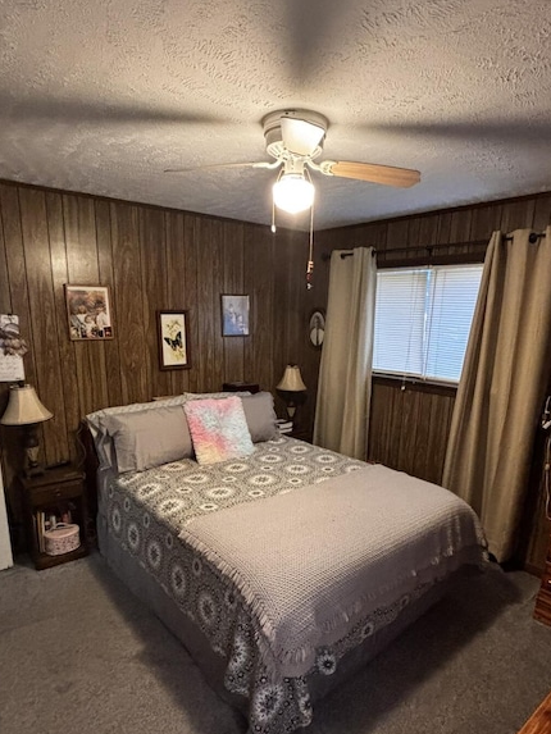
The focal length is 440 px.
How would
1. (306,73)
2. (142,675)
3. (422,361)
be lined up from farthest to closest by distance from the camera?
1. (422,361)
2. (142,675)
3. (306,73)

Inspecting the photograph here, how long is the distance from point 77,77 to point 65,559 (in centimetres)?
269

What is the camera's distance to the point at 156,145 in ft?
7.24

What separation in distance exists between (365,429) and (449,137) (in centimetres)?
231

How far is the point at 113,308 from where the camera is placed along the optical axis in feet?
10.7

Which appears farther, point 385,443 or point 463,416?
point 385,443

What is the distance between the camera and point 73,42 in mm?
1403

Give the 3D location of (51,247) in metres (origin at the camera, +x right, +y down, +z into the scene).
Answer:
(-1.45, -0.74, 2.99)

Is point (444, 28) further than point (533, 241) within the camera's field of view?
No

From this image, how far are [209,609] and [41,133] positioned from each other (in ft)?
7.24

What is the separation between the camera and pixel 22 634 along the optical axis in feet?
7.07

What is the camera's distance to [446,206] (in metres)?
3.18

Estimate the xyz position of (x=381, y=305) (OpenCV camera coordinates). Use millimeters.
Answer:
(898, -483, 3758)

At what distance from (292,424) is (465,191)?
2.30 metres

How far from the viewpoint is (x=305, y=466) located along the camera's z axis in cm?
283

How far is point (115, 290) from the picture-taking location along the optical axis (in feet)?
10.7

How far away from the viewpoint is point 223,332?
3842 mm

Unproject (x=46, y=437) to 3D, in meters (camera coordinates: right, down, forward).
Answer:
(-1.59, 0.52, 3.04)

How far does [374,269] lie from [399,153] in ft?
4.87

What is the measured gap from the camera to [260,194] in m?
2.96

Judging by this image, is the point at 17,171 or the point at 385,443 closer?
the point at 17,171

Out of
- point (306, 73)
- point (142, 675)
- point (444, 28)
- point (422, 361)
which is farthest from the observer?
point (422, 361)

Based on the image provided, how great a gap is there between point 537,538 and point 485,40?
108 inches
